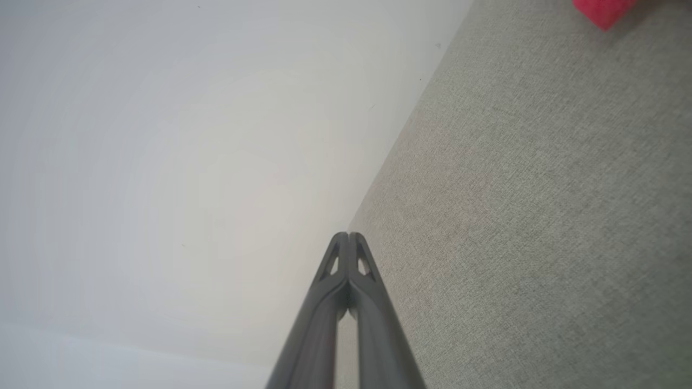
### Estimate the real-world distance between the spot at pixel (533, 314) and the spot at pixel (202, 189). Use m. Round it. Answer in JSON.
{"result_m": 0.60}

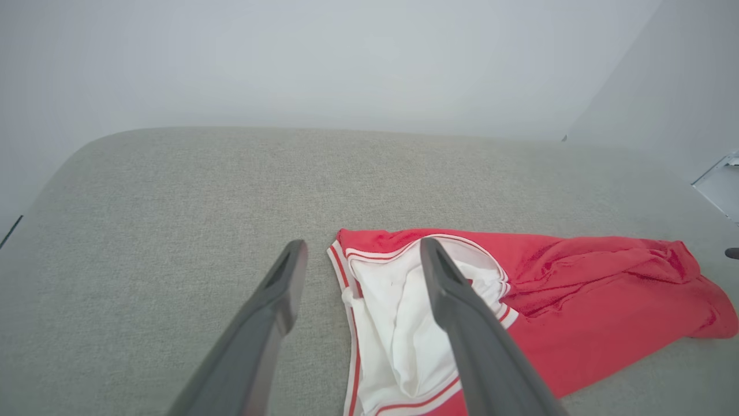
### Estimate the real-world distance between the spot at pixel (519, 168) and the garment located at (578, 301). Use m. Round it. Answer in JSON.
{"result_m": 0.22}

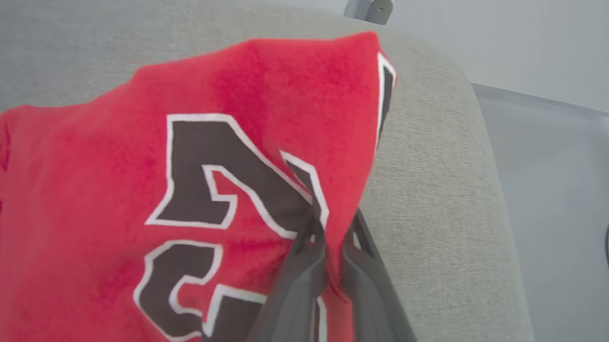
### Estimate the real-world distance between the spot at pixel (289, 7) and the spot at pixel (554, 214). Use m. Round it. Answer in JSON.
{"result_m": 0.87}

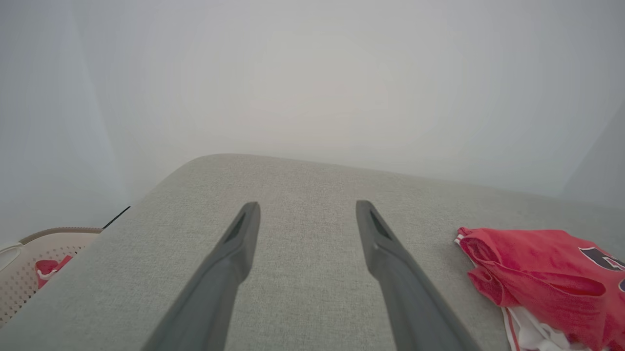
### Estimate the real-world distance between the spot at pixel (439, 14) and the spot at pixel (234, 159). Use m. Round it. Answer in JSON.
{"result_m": 0.51}

